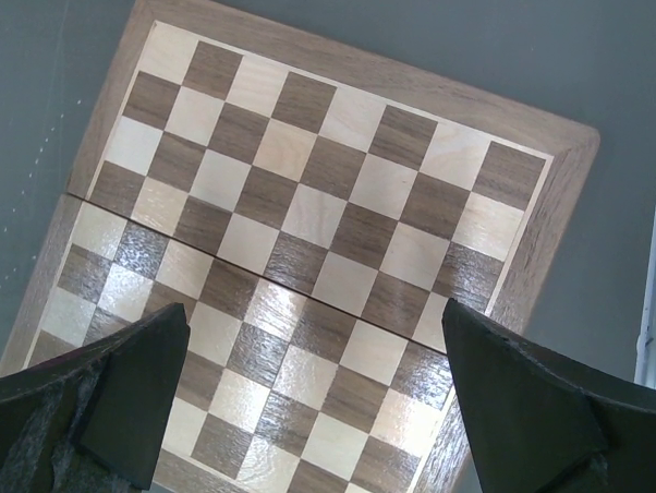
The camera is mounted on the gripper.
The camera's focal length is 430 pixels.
For this image, determine the depth of the surface at [602, 433]. A rough figure will do. Tell me briefly.
Answer:
Roughly 7 centimetres.
Could you estimate how far the surface at [599, 409] is from the camera? A rough figure will do. Answer in a sentence.
Answer:
It's about 7 centimetres away.
How far off is the surface at [256, 448] from the surface at [630, 324]? A rough figure will do. Tell me briefly.
Answer:
Around 23 centimetres.
Of the surface at [71, 112] and the surface at [630, 324], which is a longer way from the camera? Answer in a sentence.
Answer:
The surface at [71, 112] is more distant.
